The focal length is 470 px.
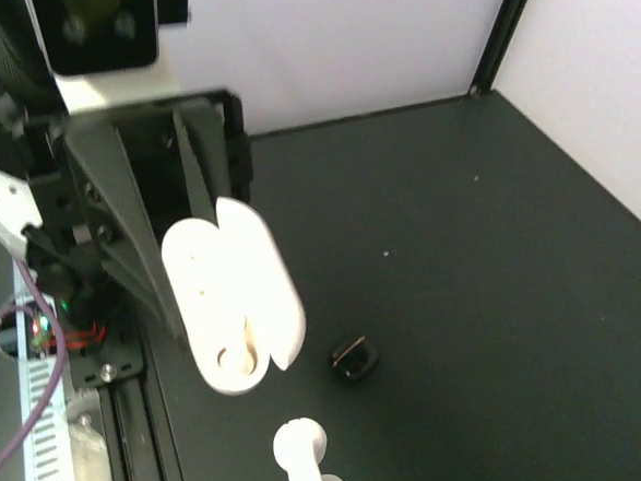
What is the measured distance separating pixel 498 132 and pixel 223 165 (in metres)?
0.737

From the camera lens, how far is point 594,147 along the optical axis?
0.785 m

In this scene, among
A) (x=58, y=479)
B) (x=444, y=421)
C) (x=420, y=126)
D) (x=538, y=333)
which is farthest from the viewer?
(x=420, y=126)

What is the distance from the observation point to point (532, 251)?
65.2 cm

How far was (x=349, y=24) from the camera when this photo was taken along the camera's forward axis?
763 millimetres

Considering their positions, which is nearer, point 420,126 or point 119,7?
point 119,7

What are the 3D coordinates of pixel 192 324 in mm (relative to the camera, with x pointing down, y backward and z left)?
(31, -172, 47)

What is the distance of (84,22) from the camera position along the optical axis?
0.549ft

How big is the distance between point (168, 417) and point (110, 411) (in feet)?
0.181

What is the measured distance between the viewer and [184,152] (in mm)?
196

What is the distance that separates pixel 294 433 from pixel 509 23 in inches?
36.84

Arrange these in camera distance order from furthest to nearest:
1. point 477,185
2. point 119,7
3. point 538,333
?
point 477,185 → point 538,333 → point 119,7

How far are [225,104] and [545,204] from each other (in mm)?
621

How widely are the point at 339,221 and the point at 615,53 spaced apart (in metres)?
0.492

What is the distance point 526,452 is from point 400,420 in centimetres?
13.0

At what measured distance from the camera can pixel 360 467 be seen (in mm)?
447

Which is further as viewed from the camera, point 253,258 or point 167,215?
point 167,215

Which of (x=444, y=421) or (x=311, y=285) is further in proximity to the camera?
(x=311, y=285)

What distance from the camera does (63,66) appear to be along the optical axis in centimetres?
17.7

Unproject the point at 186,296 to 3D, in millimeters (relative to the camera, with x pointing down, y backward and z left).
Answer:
(21, -175, 50)

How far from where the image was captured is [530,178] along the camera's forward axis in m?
0.756

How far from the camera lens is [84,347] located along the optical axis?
1.575 feet

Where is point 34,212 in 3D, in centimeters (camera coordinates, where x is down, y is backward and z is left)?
(-2.4, -40.0, 24.6)
